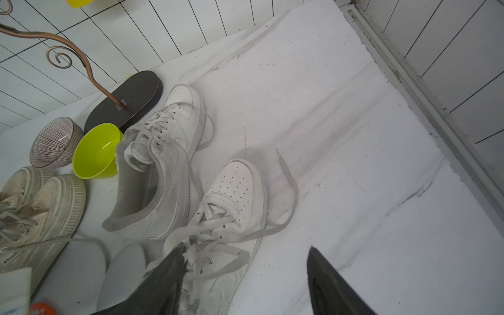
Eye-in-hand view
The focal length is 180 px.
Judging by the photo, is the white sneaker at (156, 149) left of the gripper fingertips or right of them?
left
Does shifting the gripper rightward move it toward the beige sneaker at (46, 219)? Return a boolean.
false
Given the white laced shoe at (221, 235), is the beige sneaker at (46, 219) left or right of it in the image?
left
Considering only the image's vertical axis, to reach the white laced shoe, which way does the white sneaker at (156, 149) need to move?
down
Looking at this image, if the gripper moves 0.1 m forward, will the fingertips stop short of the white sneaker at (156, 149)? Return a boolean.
true
